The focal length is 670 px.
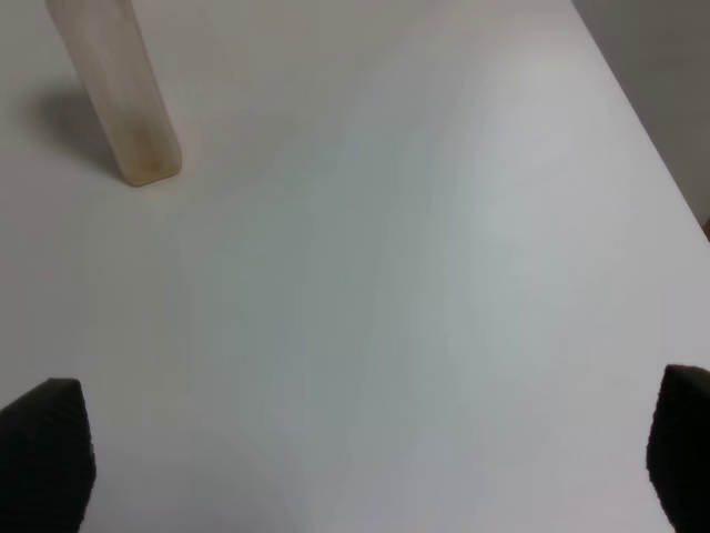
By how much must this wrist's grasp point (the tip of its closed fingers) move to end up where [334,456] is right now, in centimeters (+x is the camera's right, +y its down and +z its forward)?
(-1.4, 6.4, 22.2)

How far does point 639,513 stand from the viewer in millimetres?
325

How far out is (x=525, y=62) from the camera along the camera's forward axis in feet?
1.775

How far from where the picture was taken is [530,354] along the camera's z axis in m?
0.378

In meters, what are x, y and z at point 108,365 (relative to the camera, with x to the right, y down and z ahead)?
(-0.136, 0.053, 0.373)

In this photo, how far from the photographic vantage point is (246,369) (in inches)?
14.66

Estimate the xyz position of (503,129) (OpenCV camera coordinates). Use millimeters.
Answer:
(111, -104, 493)

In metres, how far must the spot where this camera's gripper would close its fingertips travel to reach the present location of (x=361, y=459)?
0.231

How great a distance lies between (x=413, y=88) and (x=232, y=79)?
0.142 metres

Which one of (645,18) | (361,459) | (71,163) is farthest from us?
(645,18)

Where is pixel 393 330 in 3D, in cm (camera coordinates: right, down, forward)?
(2.4, 3.5, 38.8)

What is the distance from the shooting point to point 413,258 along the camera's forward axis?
42.1cm

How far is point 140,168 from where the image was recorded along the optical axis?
0.444 meters

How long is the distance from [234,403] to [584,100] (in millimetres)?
347

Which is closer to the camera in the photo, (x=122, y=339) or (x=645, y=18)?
(x=122, y=339)

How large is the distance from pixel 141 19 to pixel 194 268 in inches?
11.19

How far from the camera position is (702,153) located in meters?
1.053

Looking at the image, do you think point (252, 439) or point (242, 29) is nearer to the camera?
point (252, 439)

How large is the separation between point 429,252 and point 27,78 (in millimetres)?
349

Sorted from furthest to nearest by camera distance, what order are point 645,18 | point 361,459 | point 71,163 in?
point 645,18 > point 71,163 > point 361,459

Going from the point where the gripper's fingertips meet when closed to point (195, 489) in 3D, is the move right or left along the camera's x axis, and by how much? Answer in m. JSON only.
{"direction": "left", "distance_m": 0.082}

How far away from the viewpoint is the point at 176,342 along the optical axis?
1.255ft

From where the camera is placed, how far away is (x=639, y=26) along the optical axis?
0.855m

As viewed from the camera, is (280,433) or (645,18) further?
(645,18)

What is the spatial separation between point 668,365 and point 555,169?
6.32 inches

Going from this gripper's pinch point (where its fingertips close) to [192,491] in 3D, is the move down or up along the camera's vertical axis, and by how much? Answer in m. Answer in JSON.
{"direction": "down", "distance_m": 0.078}

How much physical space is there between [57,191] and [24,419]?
0.393 m
